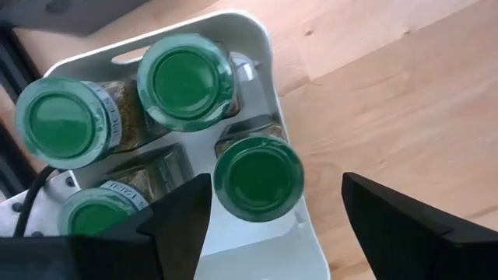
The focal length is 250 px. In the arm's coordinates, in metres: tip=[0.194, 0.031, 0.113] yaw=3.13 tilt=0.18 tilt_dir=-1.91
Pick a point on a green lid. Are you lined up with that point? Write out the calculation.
Green lid: at (258, 170)
Where the gripper would land: (274, 186)
Error right in the image ≈ -0.007 m
Error up in the image ≈ 0.008 m
Image right, in the arm's axes = (cos(yaw), sin(yaw)) = (cos(3.13), sin(3.13)) = (-1.000, 0.012)
Image up, in the arm's axes = (-sin(yaw), cos(yaw)) = (-0.012, -1.000)
Move = error right × image right + error up × image up = -0.007 × (-1.000, 0.012) + 0.008 × (-0.012, -1.000) = (0.007, -0.008) m
Target = tip + move = (0.194, 0.031) + (0.007, -0.008) = (0.201, 0.023) m
Distance to move = √(0.007² + (-0.008)²) = 0.011 m
Lined up (within 0.02 m)? 0.011 < 0.02, so yes
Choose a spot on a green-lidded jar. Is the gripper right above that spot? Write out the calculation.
Green-lidded jar: at (187, 85)
Where the gripper would land: (274, 186)
Error right in the image ≈ -0.038 m
Error up in the image ≈ 0.044 m
Image right, in the arm's axes = (cos(yaw), sin(yaw)) = (cos(3.13), sin(3.13)) = (-1.000, 0.012)
Image up, in the arm's axes = (-sin(yaw), cos(yaw)) = (-0.012, -1.000)
Move = error right × image right + error up × image up = -0.038 × (-1.000, 0.012) + 0.044 × (-0.012, -1.000) = (0.037, -0.044) m
Target = tip + move = (0.194, 0.031) + (0.037, -0.044) = (0.231, -0.013) m
Distance to move = √(0.037² + (-0.044)²) = 0.057 m
Lined up (within 0.02 m)? 0.057 ≥ 0.02, so no
